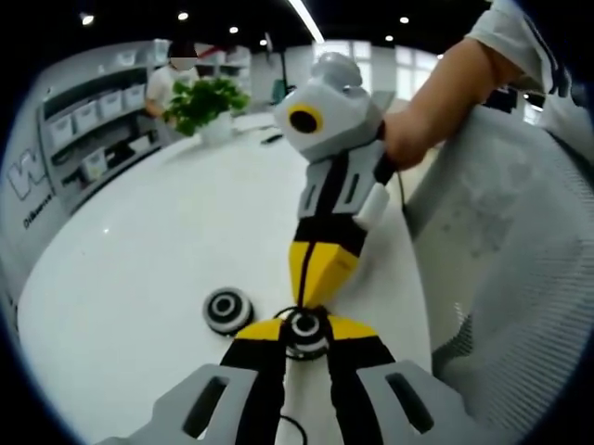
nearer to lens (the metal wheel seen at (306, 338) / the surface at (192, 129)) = the metal wheel seen at (306, 338)
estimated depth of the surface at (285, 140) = 0.587m
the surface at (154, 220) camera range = 0.285m
